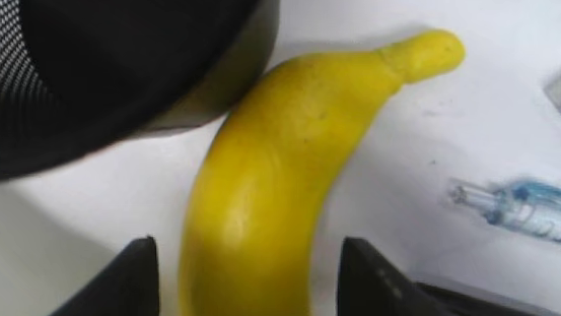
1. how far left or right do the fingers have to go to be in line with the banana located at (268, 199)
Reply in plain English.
That's 0.5 cm right.
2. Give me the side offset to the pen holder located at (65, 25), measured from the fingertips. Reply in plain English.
Best guess: 5.4 cm left.
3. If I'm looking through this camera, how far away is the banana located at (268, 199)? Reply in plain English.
Around 12.2 cm.
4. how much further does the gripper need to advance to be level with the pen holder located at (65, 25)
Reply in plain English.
Around 5.2 cm to go.
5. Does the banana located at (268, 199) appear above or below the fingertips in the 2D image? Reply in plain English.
The banana located at (268, 199) appears above the fingertips in the 2D image.
